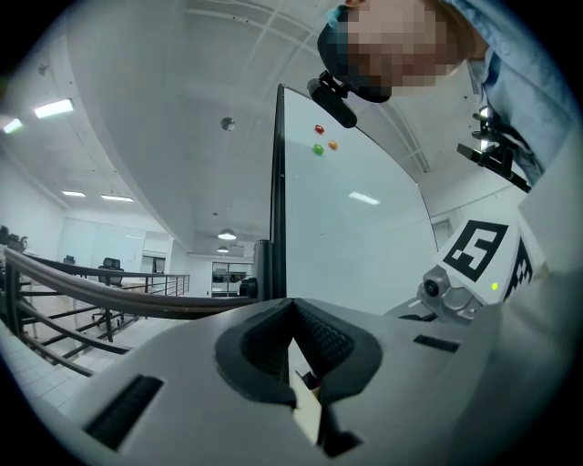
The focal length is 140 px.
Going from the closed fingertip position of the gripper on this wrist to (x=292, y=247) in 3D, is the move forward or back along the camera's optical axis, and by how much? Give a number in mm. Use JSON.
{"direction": "forward", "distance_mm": 77}

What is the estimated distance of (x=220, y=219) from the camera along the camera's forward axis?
3.995 metres

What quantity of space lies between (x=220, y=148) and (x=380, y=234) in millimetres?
2970

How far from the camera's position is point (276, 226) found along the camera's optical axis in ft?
0.597

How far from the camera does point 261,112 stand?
5.706 feet

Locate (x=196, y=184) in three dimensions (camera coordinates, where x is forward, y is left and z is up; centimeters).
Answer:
(281.9, 231.5, 118.0)

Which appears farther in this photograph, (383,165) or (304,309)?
(383,165)

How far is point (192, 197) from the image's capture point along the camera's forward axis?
2.989 meters

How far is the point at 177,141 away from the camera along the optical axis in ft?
5.944

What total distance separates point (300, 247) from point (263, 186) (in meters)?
3.383

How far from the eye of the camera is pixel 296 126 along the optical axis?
282 mm

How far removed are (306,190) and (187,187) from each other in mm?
3712

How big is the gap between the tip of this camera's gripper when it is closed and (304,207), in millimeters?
143

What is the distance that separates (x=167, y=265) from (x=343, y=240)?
15.902 ft

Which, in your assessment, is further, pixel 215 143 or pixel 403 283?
pixel 215 143

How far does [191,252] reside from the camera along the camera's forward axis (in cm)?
432.0

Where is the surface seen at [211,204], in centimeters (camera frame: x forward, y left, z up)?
(353.3, 228.5, 81.8)

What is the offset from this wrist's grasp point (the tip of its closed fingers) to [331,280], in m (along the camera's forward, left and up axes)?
(0.091, -0.052, -0.020)

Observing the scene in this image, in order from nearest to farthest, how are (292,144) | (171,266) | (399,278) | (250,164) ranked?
1. (292,144)
2. (399,278)
3. (250,164)
4. (171,266)

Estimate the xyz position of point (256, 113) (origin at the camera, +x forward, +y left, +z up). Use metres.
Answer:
(1.739, 0.572, 1.912)

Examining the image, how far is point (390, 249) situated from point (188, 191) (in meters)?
3.914

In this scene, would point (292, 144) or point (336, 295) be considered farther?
point (292, 144)

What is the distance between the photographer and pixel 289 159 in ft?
0.764

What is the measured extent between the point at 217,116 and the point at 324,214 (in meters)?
2.683

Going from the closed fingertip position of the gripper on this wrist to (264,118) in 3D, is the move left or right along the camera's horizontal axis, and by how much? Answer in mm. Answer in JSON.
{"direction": "left", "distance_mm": 461}

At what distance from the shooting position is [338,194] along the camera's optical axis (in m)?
0.269

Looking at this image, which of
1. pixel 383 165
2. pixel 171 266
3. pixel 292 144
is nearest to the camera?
pixel 292 144
